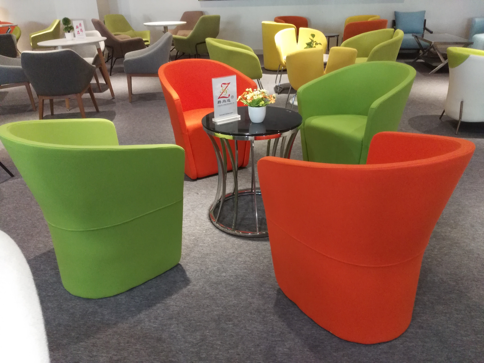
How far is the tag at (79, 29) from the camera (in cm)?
468.3
